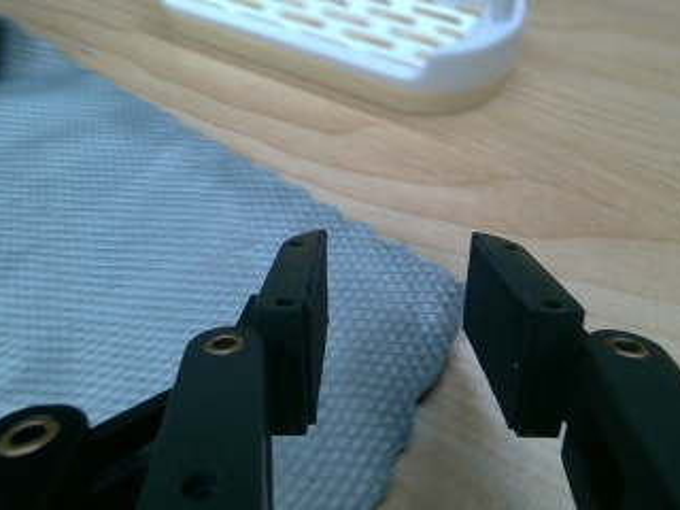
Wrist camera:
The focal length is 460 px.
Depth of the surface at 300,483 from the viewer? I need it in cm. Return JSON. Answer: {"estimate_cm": 10.4}
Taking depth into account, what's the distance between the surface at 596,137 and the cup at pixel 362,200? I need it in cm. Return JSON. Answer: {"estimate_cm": null}
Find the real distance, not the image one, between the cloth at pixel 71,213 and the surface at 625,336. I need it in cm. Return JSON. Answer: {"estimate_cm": 15.7}
